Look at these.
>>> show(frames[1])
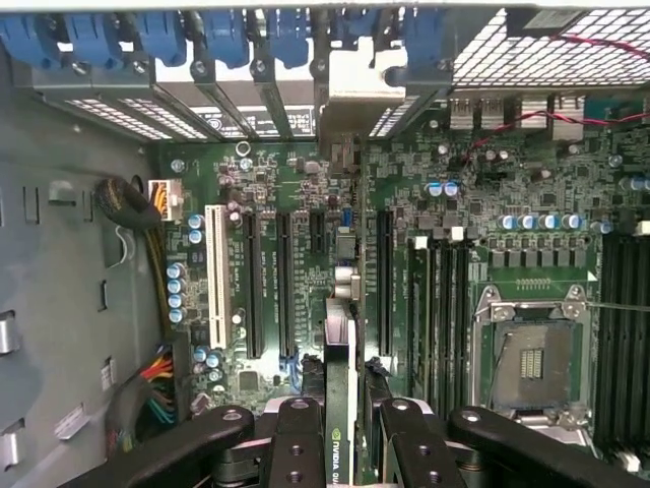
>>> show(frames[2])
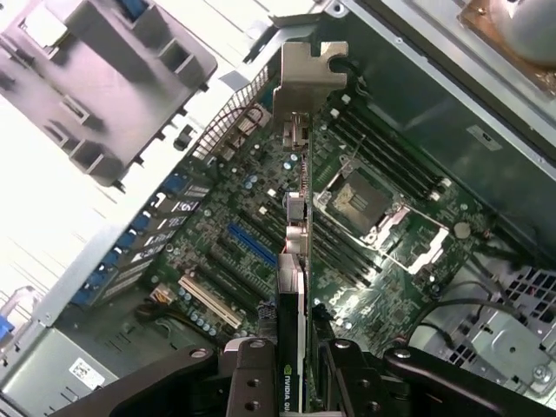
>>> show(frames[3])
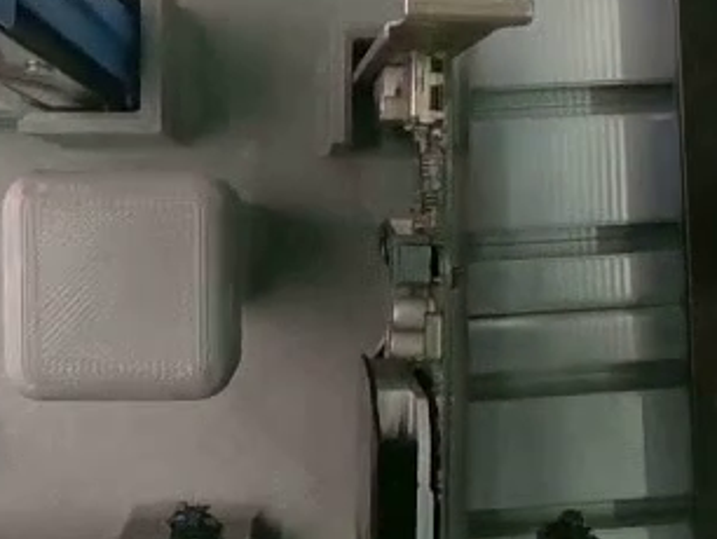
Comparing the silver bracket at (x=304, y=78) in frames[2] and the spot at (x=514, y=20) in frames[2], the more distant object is the spot at (x=514, y=20) in frames[2].
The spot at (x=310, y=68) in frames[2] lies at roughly 11.9 cm from the camera.
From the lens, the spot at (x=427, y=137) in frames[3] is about 18.9 cm away.
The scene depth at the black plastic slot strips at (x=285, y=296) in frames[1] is 24.9 cm.
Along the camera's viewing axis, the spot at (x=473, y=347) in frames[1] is 25.4 cm out.
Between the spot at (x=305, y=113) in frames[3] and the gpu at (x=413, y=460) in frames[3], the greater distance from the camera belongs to the spot at (x=305, y=113) in frames[3].
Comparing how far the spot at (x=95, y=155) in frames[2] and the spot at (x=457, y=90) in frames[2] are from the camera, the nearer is the spot at (x=457, y=90) in frames[2].
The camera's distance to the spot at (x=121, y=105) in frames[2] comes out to 41.0 cm.
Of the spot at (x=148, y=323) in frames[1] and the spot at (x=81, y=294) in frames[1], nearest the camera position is the spot at (x=81, y=294) in frames[1].
